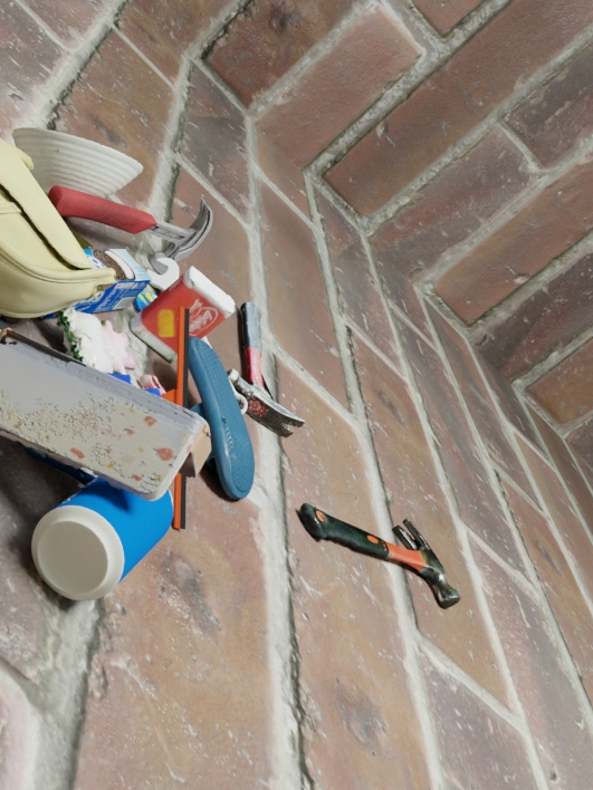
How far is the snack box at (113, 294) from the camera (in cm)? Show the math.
Endpoints: (71, 308), (150, 276)
Physical size: about 10.0 cm
Apparent size = sqrt((150 - 71)^2 + (308 - 276)^2) = 85 px
Focal length: about 1020 px
Depth = focal length * physical size / apparent size = 1020 * 10.0 / 85 = 120.0 cm
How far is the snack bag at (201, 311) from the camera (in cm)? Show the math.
Endpoints: (149, 347), (217, 285)
Physical size: about 11.5 cm
Apparent size = sqrt((217 - 149)^2 + (347 - 285)^2) = 92 px
Depth = focal length * physical size / apparent size = 1020 * 11.5 / 92 = 127.5 cm
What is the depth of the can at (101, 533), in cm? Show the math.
Endpoints: (166, 489), (62, 596)
Physical size: about 12.5 cm
Apparent size = sqrt((166 - 62)^2 + (596 - 489)^2) = 149 px
Depth = focal length * physical size / apparent size = 1020 * 12.5 / 149 = 85.6 cm
